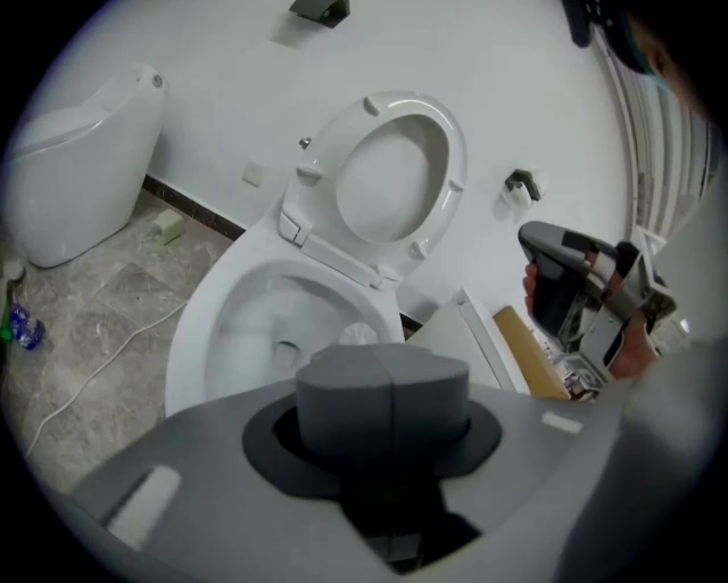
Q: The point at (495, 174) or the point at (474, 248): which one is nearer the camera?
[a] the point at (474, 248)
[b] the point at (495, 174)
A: b
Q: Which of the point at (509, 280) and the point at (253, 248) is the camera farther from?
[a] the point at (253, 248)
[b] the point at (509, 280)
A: b
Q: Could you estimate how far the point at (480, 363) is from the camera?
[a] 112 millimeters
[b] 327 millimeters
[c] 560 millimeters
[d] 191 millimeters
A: c
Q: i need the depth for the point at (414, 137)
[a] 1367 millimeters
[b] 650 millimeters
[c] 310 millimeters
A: c
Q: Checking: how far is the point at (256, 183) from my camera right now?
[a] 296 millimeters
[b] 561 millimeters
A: b
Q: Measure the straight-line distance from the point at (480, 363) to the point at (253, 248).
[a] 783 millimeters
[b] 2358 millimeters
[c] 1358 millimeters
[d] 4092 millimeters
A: a
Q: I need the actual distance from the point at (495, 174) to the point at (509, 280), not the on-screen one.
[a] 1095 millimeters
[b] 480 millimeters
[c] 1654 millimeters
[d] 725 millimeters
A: d
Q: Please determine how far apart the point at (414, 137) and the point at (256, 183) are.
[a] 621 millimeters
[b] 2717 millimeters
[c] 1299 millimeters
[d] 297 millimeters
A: a
